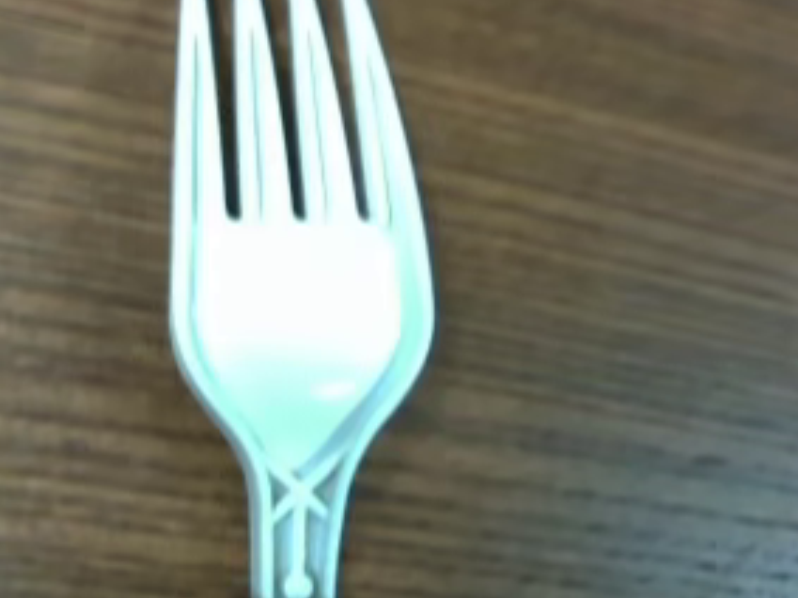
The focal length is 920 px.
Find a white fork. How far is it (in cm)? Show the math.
Position in the image: (300, 286)
Opposite edges: (173, 288), (430, 294)
Span in pixels = sqrt((430 - 173)^2 + (294 - 288)^2) = 257 px
True span ≈ 3.0 cm
Depth = focal length * true span / span in pixels = 920 * 3.0 / 257 = 10.7 cm
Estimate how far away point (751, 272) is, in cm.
11.8
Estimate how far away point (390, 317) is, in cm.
10.2
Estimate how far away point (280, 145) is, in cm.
10.5
